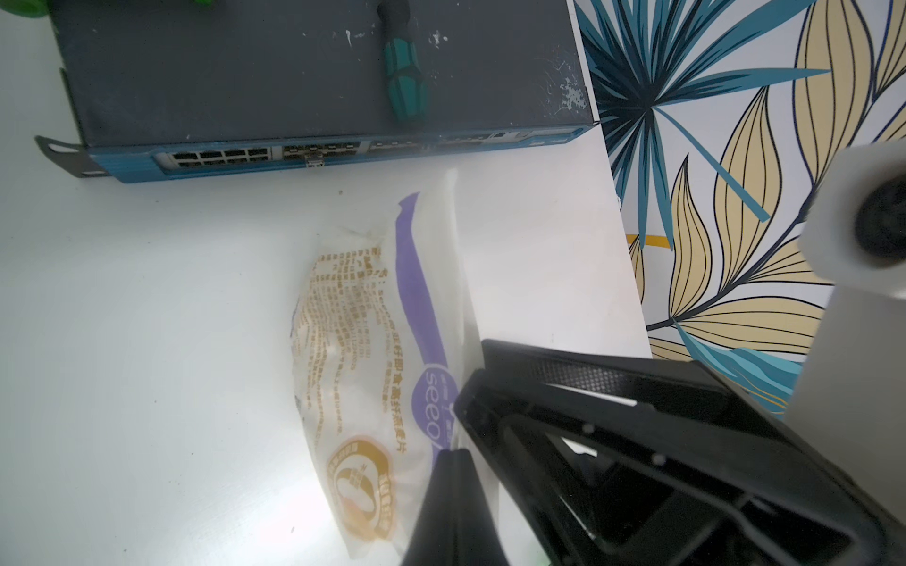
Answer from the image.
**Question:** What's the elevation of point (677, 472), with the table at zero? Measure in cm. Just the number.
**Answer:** 24.3

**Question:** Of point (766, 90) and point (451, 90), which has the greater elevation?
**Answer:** point (766, 90)

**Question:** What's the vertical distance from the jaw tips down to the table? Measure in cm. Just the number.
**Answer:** 19.8

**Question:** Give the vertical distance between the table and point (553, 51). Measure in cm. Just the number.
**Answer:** 4.5

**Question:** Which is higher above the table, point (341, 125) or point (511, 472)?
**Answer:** point (511, 472)

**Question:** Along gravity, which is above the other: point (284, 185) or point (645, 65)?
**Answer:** point (645, 65)

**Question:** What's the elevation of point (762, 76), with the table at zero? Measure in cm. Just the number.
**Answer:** 15.9

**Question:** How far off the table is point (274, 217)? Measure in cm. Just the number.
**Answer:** 0.0

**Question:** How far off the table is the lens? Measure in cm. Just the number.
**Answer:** 28.6

